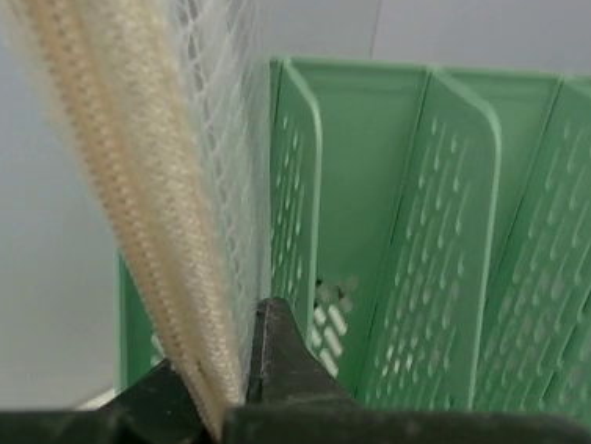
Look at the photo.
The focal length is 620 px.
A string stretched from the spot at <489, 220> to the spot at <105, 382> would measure 33 centimetres.
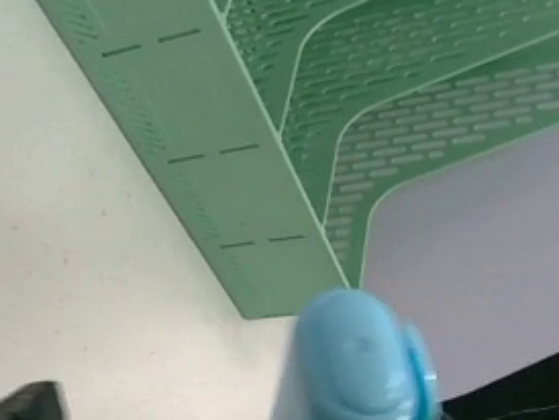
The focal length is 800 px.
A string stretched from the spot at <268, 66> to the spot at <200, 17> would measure 12 centimetres.
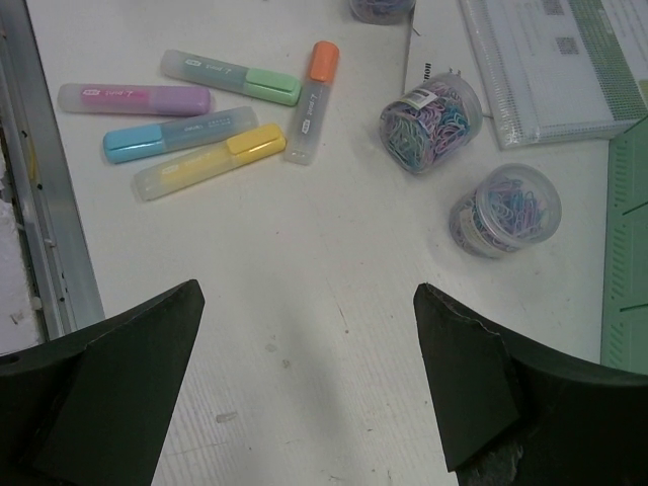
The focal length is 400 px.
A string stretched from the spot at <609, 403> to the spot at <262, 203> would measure 28 centimetres.
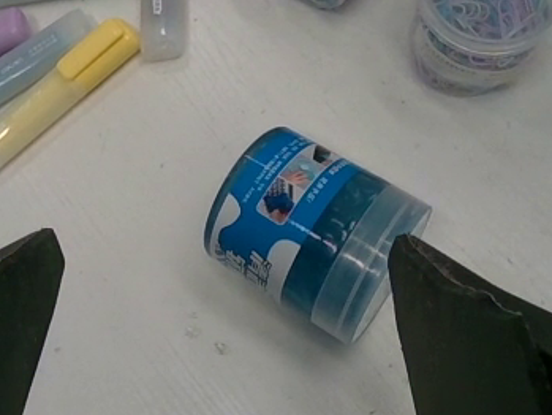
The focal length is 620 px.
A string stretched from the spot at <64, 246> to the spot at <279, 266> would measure 13 centimetres.
